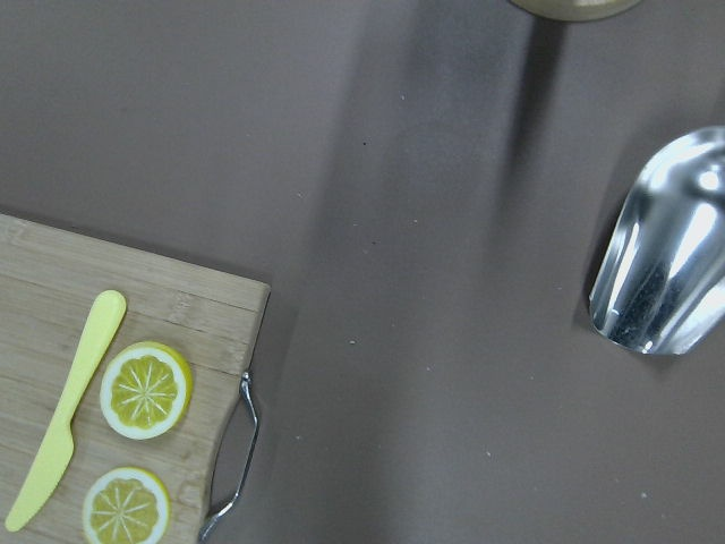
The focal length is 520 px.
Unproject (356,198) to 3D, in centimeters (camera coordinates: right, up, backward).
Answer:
(-0.6, 5.2, -37.8)

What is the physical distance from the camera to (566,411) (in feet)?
1.158

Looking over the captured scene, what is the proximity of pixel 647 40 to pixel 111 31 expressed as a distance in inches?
15.81

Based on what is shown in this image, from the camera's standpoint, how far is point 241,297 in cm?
35.8

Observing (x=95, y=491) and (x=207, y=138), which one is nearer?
(x=95, y=491)

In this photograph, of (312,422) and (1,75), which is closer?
(312,422)

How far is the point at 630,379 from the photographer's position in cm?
35.3

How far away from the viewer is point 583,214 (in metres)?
0.366

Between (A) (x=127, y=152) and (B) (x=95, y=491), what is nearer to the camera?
(B) (x=95, y=491)

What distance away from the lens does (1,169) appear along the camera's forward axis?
39.9cm

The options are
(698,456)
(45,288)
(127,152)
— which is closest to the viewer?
(698,456)

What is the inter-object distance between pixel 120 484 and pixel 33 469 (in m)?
0.063

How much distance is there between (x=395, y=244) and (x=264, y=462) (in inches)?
6.98

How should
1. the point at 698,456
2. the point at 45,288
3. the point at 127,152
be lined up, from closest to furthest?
the point at 698,456 → the point at 45,288 → the point at 127,152

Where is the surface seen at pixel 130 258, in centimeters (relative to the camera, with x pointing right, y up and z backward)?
(-16.3, 0.8, -36.7)

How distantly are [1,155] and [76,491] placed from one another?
0.256m

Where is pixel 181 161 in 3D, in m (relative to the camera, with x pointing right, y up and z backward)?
(-0.135, 0.081, -0.390)

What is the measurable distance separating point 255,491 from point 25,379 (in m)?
0.178

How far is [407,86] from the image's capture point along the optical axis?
0.384 metres

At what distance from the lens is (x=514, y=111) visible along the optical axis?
377mm

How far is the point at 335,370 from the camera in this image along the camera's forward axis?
0.366m

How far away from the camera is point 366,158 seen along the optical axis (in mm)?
380

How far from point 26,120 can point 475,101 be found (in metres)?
0.341
